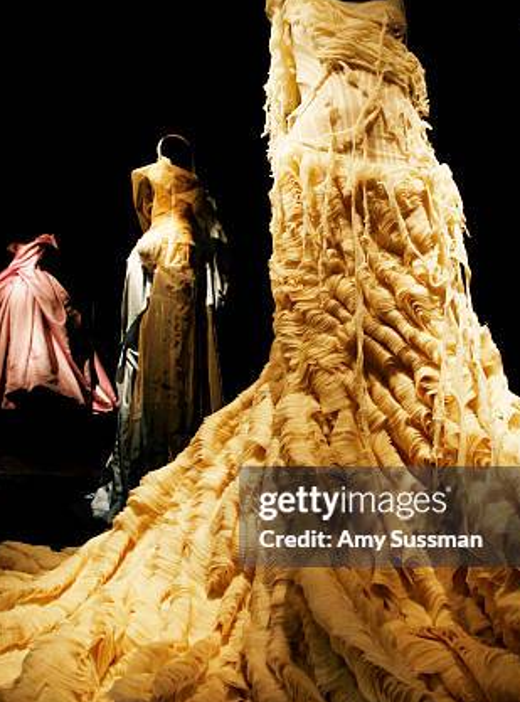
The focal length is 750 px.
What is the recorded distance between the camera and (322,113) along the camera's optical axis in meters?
1.85

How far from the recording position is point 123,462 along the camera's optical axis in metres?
2.91

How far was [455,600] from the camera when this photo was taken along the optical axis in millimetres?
1376

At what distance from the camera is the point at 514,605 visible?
125 centimetres

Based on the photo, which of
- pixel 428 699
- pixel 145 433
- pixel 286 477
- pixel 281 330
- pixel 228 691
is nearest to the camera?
pixel 428 699

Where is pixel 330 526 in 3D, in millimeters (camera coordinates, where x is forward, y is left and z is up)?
(1427, -134, -331)

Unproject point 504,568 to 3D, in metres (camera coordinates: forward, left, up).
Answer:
(1.33, -0.43, -0.38)

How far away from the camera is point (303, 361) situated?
170 cm

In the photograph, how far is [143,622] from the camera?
1493 mm

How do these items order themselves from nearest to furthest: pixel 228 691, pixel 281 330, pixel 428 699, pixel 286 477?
pixel 428 699 < pixel 228 691 < pixel 286 477 < pixel 281 330

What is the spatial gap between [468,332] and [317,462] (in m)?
0.47

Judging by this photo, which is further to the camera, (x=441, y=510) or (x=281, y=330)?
(x=281, y=330)

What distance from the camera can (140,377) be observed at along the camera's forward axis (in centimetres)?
296

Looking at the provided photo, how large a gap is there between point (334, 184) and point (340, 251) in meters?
0.17

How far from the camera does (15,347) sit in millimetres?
2775

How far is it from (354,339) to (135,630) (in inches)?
29.4

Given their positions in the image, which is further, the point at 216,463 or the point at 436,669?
the point at 216,463

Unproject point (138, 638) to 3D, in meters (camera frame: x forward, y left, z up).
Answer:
(1.46, 0.23, -0.55)

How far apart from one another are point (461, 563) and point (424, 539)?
0.26ft

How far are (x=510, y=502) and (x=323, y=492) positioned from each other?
35 cm

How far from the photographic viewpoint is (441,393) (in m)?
1.55

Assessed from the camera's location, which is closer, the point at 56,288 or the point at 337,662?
the point at 337,662

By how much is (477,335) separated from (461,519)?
452 mm
